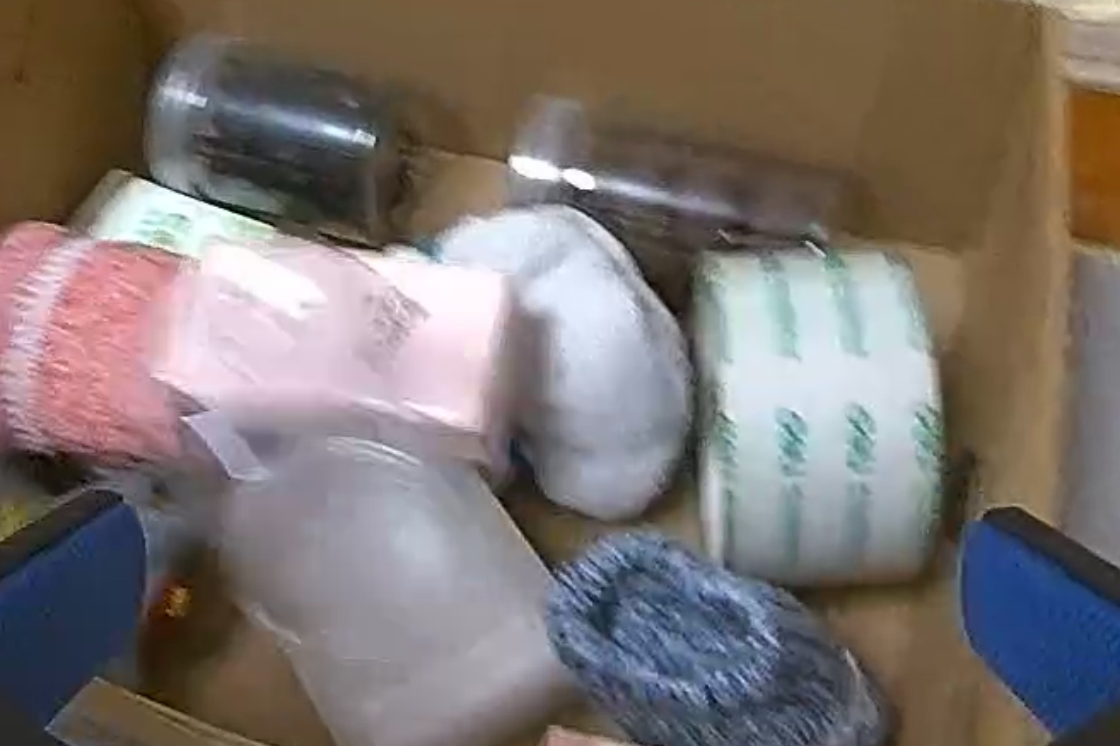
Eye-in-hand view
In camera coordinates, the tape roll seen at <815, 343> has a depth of 27.3 centimeters.
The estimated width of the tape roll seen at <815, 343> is 5.2 centimeters.
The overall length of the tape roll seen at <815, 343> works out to 7.7 centimeters.
